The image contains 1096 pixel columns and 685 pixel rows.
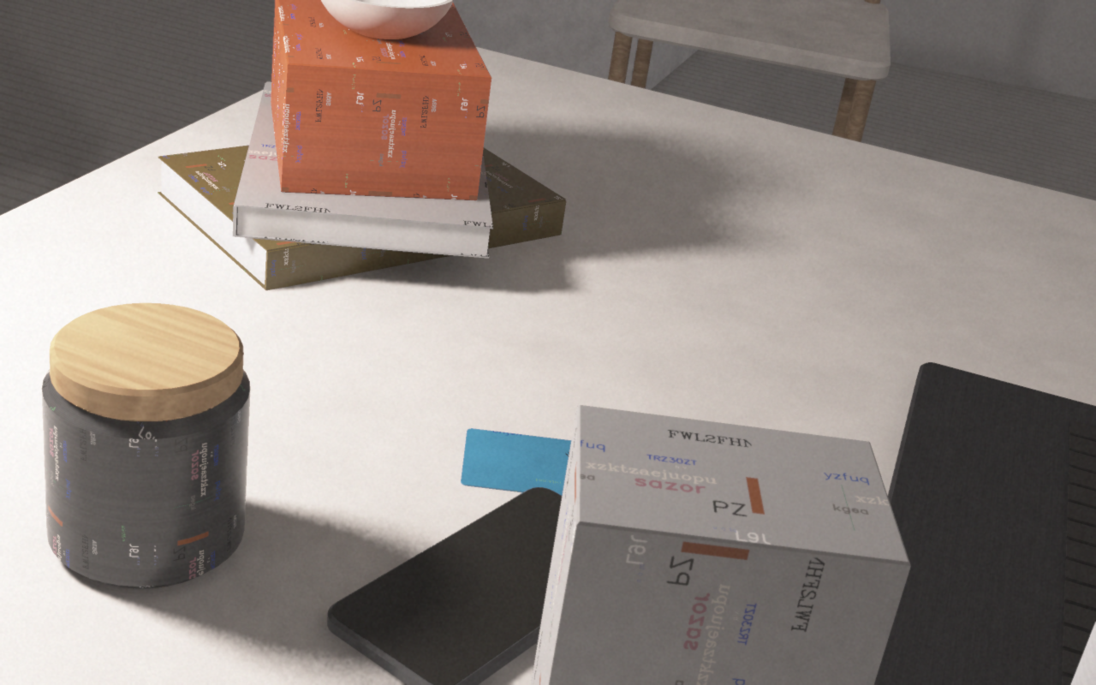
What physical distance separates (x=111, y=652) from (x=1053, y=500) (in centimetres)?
48.0

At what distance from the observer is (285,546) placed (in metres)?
0.663

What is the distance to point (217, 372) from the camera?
59.6cm

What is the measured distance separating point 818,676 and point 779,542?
49 millimetres

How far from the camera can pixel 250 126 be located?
1118mm

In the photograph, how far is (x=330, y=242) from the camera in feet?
2.914

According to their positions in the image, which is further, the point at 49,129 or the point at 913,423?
the point at 49,129

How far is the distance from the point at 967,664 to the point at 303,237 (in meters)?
0.465

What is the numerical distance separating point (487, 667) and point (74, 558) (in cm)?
18.2

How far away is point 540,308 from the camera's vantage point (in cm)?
91.0

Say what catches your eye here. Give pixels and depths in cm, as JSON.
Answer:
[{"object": "phone", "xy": [459, 598], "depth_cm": 63.4}, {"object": "box", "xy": [377, 108], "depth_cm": 88.1}]

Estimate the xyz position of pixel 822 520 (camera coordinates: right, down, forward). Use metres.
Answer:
(0.080, 0.052, 0.425)

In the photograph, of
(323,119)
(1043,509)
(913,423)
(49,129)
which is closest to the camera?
(1043,509)

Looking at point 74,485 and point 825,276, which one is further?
point 825,276

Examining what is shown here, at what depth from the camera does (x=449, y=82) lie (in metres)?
0.882

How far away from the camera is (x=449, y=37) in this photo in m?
0.946

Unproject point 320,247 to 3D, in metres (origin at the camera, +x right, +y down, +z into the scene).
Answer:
(-0.140, -0.059, 0.892)

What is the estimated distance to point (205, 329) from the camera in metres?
0.626
